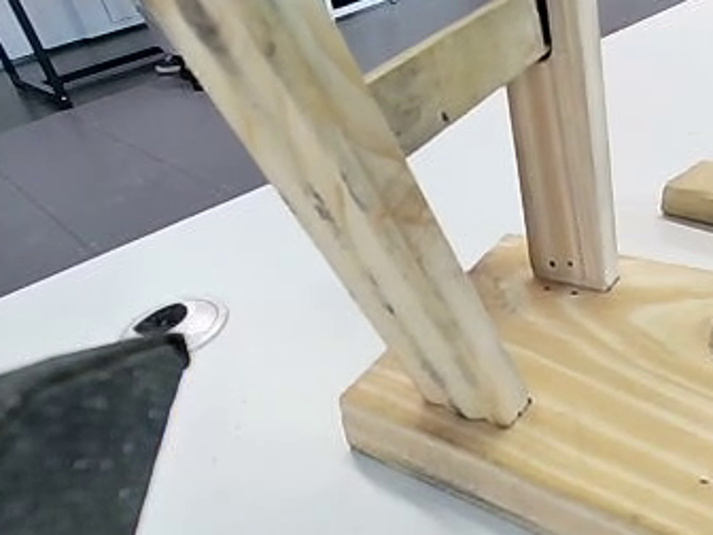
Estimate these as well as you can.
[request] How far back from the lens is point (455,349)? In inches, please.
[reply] 8 in
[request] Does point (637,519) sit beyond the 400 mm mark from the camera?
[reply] no
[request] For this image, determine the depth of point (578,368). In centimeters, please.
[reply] 23 cm
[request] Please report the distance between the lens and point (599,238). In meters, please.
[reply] 0.25 m
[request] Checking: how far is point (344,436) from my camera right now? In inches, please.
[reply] 10 in
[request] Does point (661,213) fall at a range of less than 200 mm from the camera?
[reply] no
